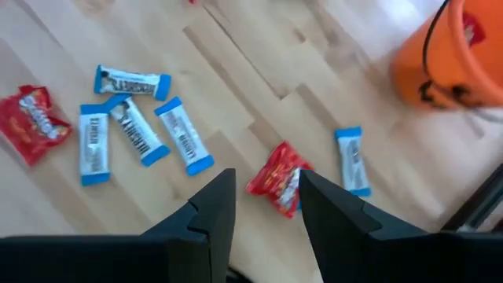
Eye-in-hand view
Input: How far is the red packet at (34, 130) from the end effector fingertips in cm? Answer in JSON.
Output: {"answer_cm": 31.1}
